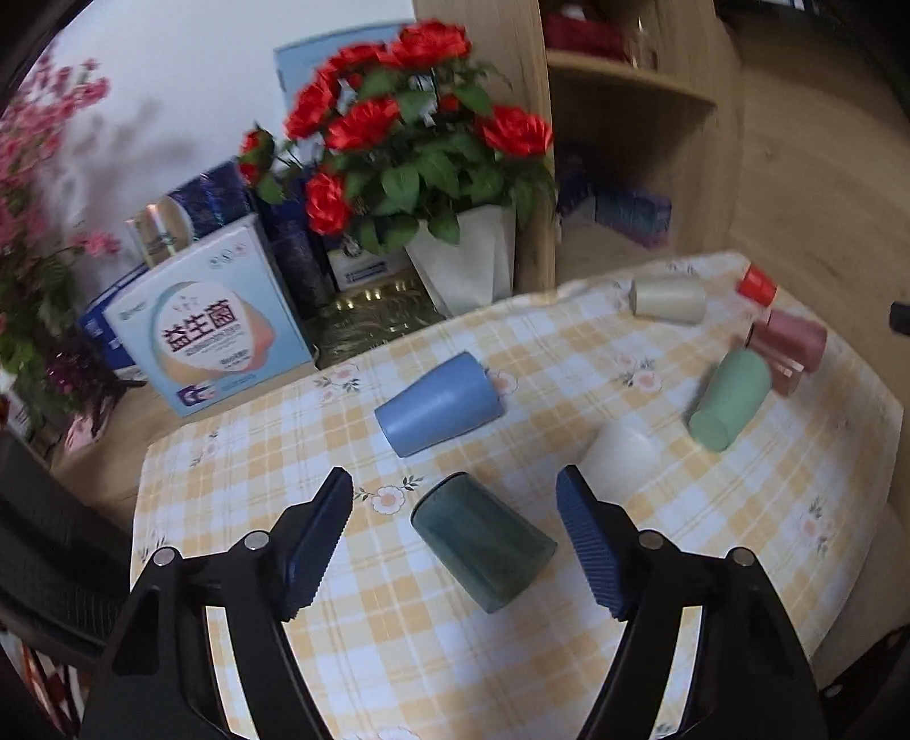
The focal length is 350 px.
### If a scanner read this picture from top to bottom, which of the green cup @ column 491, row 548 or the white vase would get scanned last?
the green cup

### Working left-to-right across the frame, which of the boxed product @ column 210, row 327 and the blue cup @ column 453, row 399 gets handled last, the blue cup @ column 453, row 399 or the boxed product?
the blue cup

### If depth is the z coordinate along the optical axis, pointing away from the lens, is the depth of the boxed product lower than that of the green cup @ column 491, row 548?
no

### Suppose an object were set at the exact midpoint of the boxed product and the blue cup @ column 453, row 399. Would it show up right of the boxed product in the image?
yes

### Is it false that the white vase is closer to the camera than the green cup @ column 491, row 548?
yes

